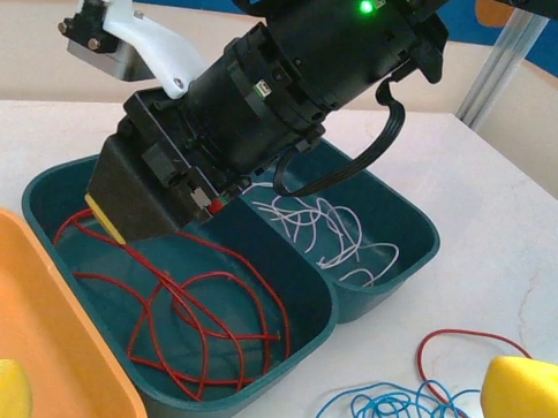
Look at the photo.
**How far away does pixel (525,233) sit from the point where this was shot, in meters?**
Roughly 0.616 m from the viewpoint.

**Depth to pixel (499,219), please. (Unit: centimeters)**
Roughly 62.4 cm.

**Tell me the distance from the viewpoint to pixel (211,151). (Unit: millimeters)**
Looks like 219 mm.

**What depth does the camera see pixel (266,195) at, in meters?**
The depth is 0.514 m.

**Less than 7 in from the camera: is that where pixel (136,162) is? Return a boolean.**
False

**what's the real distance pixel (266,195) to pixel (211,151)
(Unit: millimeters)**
296 mm

